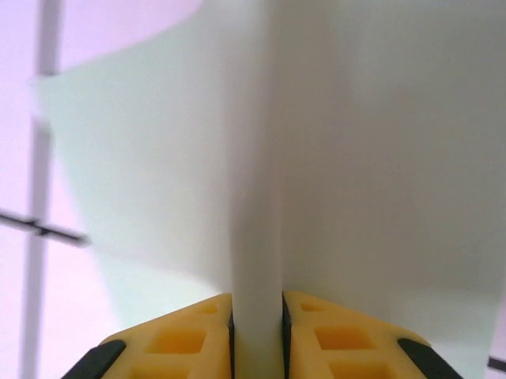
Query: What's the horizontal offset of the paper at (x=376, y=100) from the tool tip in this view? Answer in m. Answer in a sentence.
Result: Compared with the fingertips, the paper at (x=376, y=100) sits off to the side by 0.035 metres right.
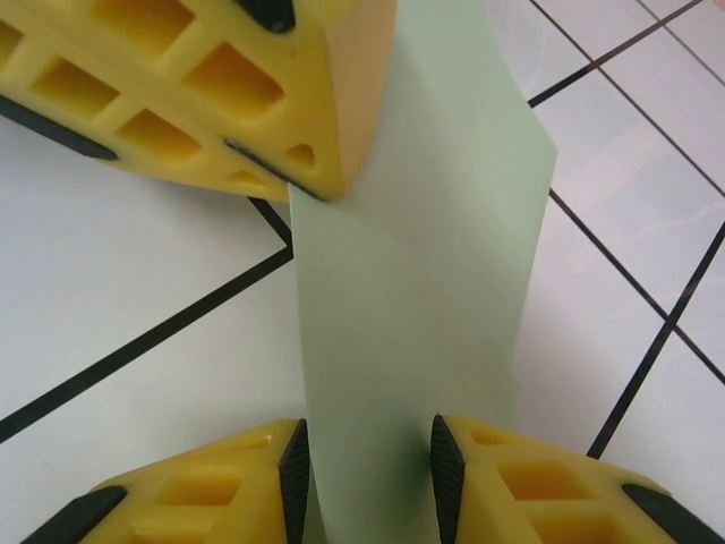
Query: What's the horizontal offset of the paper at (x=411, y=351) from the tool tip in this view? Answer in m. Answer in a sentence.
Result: Compared with the fingertips, the paper sits off to the side by 0.009 metres right.
